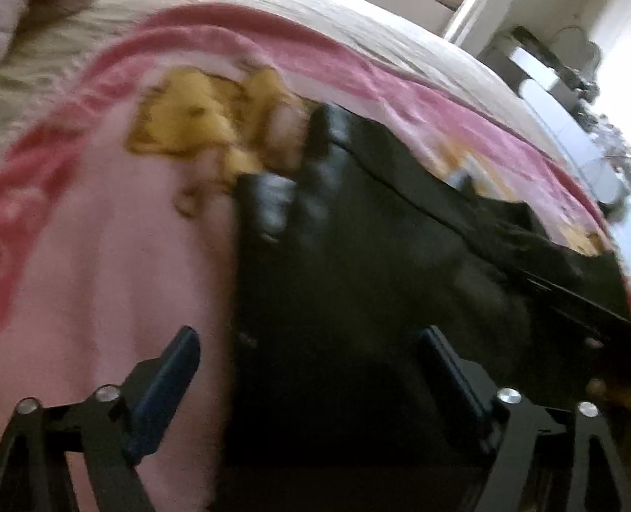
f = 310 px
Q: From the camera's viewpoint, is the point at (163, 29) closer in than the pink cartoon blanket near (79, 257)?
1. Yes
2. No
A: 2
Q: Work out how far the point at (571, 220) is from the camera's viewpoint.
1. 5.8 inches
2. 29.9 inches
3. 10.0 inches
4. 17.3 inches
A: 4
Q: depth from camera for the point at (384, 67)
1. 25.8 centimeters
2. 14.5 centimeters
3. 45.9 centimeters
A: 3
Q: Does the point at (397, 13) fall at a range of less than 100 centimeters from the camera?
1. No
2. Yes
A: 1
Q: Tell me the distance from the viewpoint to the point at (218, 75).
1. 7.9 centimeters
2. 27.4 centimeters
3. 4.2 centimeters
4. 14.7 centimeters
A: 2
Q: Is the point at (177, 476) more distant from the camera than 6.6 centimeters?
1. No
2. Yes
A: 2
